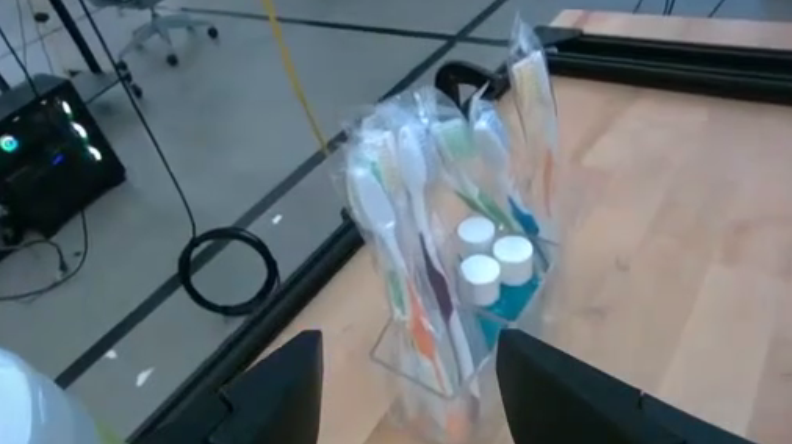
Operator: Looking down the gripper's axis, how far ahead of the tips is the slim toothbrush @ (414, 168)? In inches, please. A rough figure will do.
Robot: I'd say 6 in.
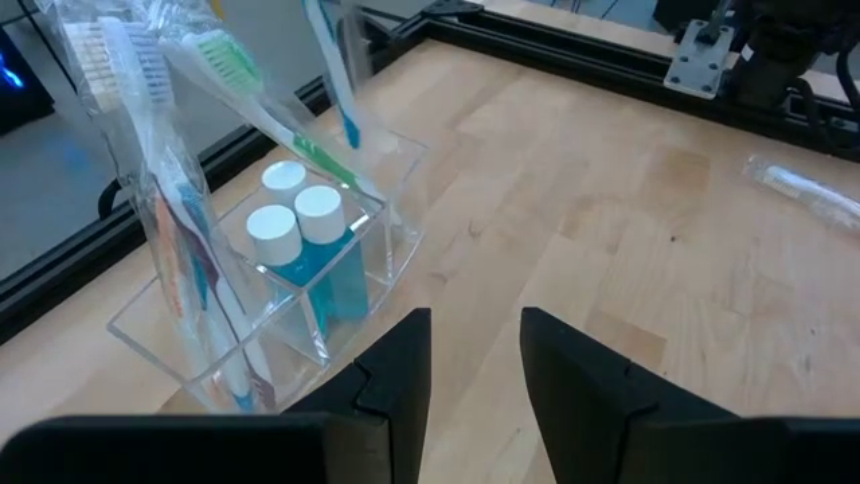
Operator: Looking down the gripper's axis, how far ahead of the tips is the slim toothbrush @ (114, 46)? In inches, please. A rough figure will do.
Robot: I'd say 2 in.
